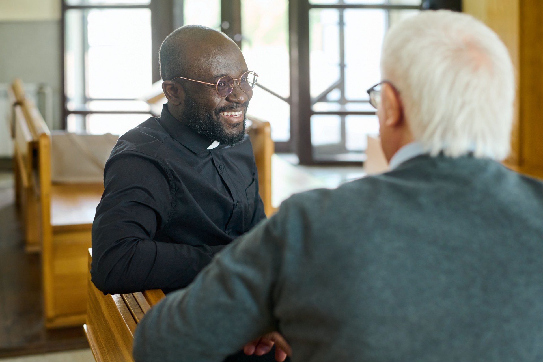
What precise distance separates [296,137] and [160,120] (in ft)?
16.6

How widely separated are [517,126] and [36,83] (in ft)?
16.7

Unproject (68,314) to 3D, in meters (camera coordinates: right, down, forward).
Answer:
(-0.92, 0.60, 2.48)

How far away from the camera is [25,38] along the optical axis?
621cm

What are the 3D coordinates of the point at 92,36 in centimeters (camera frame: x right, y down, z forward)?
(-207, -167, 636)

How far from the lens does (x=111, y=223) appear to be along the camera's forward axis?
3.74 ft

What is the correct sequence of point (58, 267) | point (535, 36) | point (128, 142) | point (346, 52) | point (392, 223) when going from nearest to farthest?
point (392, 223) < point (128, 142) < point (58, 267) < point (535, 36) < point (346, 52)

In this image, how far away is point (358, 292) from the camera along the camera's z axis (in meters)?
0.60

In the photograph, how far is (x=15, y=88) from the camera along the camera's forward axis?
4.09 metres

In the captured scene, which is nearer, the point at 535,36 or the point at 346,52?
the point at 535,36

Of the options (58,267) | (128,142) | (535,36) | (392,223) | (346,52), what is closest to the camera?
(392,223)

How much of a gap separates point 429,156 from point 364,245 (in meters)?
0.15

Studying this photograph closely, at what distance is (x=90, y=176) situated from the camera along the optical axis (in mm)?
3201

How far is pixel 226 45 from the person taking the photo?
1365 millimetres

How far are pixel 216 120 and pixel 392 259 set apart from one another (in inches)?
33.4

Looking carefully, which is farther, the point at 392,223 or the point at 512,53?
the point at 512,53

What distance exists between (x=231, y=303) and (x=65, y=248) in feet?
6.39

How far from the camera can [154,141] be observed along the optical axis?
50.7 inches

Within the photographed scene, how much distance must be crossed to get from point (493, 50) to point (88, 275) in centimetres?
108

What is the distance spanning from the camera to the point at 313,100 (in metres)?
6.00

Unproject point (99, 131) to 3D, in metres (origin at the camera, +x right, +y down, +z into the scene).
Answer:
(-2.03, -0.59, 6.50)

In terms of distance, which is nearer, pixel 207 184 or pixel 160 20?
pixel 207 184

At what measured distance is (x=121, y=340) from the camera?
3.40 ft
